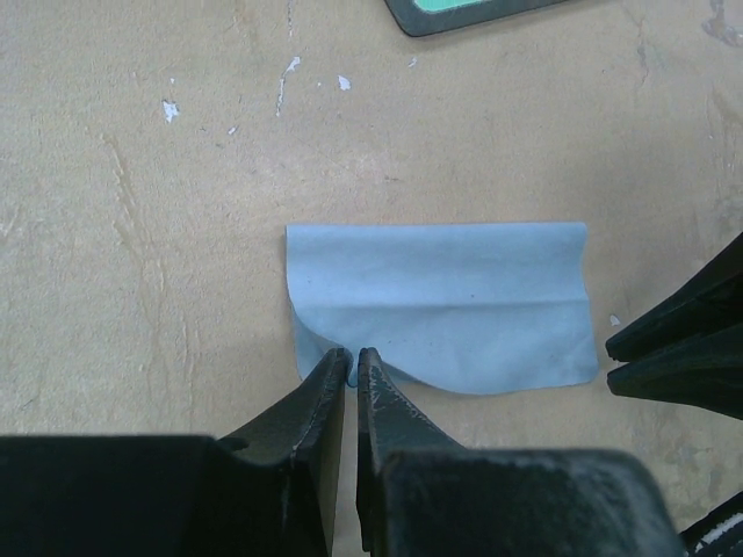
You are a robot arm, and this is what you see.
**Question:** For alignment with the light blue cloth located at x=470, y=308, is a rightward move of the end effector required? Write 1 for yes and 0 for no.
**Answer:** 1

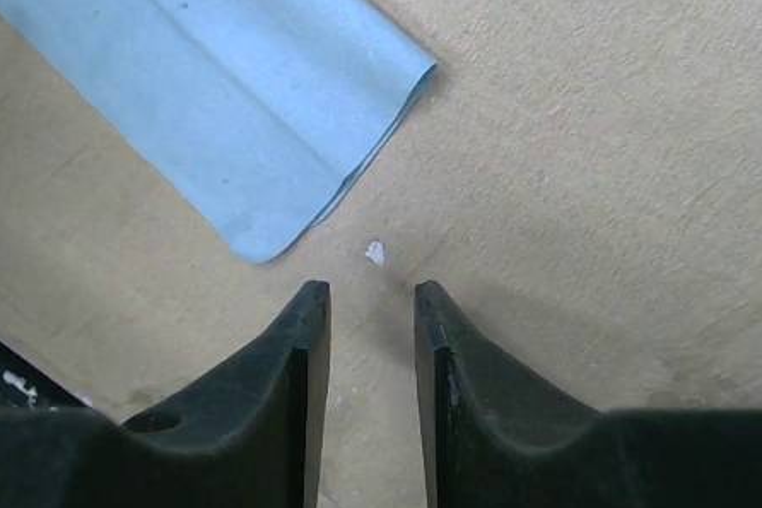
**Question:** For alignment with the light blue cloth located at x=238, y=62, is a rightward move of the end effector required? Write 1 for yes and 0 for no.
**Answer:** 0

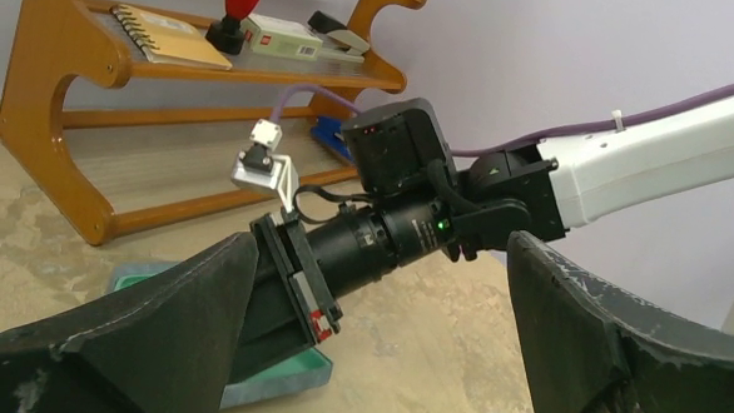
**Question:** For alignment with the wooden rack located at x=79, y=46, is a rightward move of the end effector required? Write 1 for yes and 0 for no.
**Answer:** 0

